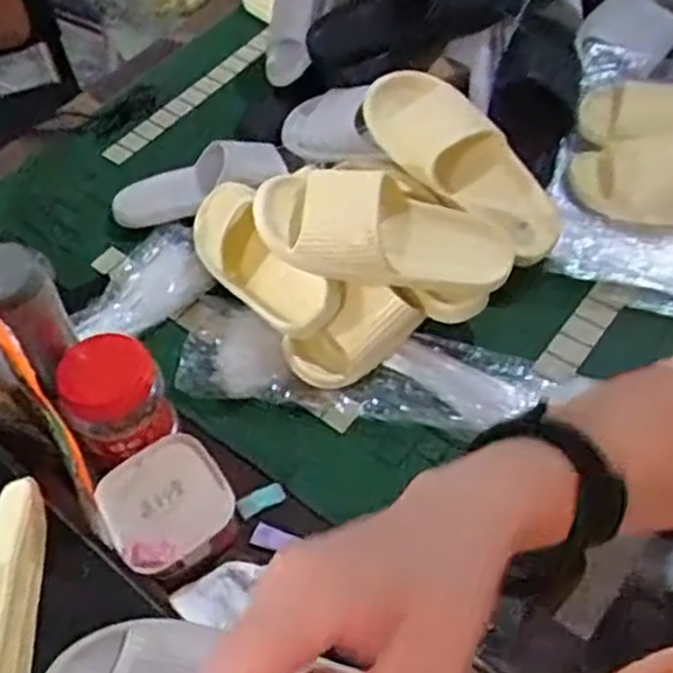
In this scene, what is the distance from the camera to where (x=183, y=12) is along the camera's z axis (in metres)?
1.586

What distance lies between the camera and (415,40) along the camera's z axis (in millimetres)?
997

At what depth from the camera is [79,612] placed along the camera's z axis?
2.155ft

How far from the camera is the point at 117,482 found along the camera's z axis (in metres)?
0.731

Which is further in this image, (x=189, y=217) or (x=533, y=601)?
(x=189, y=217)

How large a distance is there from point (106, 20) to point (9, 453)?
1.133 m

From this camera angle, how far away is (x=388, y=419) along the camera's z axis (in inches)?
31.82

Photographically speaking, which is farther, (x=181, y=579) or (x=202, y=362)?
(x=202, y=362)

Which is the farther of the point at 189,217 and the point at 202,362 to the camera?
the point at 189,217

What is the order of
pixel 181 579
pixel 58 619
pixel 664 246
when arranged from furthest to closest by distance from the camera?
pixel 664 246 > pixel 181 579 > pixel 58 619

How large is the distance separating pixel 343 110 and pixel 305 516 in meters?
0.480

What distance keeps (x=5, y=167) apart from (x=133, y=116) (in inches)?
7.66

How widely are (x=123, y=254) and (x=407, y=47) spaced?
17.67 inches

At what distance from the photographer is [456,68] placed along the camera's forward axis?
40.99 inches

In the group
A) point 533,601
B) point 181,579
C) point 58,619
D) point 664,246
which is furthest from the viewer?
point 664,246

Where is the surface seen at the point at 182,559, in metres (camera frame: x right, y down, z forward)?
(-0.133, 0.193, 0.690)

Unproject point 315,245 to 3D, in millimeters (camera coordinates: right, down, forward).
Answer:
(-21, -92, 798)

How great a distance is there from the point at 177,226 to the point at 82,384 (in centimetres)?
33.6

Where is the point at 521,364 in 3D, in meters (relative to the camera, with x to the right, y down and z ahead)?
(0.195, 0.029, 0.847)

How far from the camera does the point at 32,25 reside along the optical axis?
1.543 m

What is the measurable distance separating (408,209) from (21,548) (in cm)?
48.9

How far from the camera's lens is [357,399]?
818mm

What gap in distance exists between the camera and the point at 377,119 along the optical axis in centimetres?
90.7
